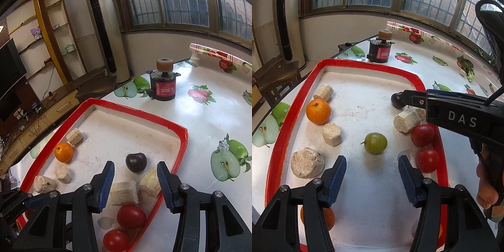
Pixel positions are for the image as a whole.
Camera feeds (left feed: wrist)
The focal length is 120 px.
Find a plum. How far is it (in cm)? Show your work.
Position in the image: (135, 162)
Edge pixels: (126, 164), (147, 161)
Span in the image = √((147 - 126)² + (164 - 161)²) = 21 px
Actual span ≈ 2.8 cm
Distance = focal length · actual span / span in the image = 120 · 2.8 / 21 = 16.0 cm
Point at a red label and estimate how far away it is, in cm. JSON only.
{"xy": [163, 85], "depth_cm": 22.5}
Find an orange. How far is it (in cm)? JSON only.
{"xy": [64, 152], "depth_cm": 16.7}
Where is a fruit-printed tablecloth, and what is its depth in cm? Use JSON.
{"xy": [224, 108], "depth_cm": 21.3}
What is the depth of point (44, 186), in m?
0.134
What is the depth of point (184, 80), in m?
0.303
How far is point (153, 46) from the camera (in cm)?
126.1
